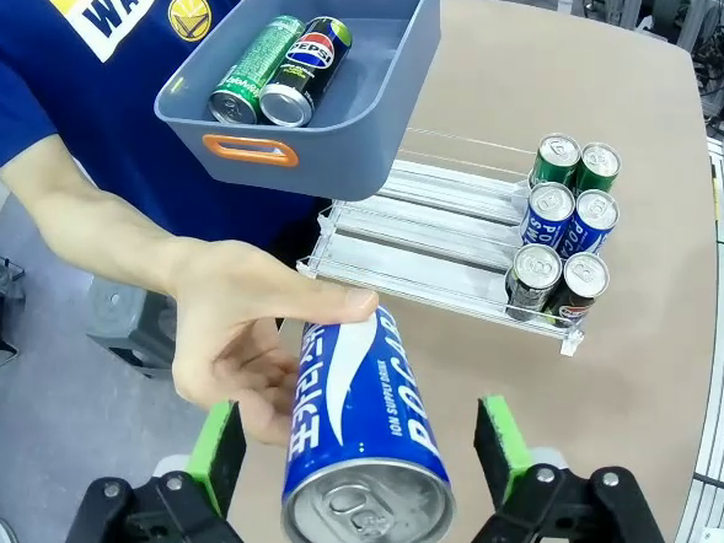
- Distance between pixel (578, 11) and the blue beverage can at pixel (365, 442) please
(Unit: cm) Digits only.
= 283.6
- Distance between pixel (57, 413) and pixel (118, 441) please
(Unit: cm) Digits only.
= 38.5
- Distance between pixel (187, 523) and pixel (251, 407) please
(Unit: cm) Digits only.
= 15.1
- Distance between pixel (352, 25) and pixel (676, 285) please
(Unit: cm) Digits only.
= 55.3
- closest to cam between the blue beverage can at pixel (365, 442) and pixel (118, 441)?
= blue beverage can at pixel (365, 442)
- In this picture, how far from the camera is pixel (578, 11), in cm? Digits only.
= 209.4
